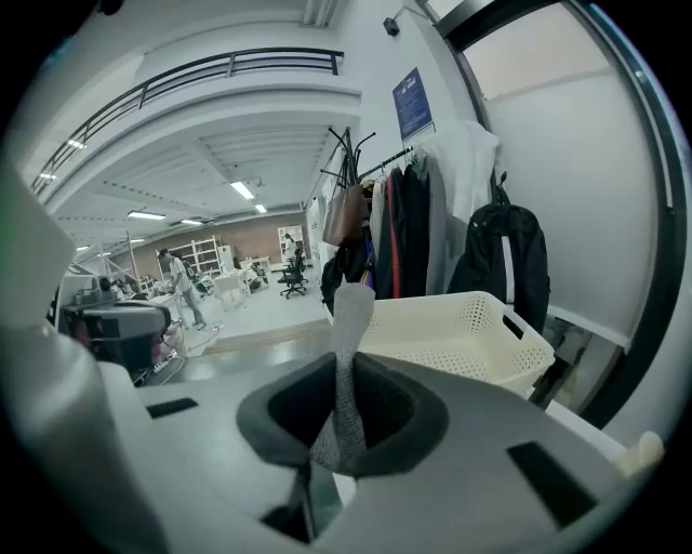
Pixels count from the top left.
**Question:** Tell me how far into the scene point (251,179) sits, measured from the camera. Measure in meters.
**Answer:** 2.74

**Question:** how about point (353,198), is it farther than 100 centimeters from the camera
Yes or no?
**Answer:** No.

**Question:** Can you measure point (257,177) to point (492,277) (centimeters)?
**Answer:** 387

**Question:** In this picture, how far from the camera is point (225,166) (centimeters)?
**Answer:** 214

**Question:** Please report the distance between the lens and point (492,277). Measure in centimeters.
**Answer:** 36

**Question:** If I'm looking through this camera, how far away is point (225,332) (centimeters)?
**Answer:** 233

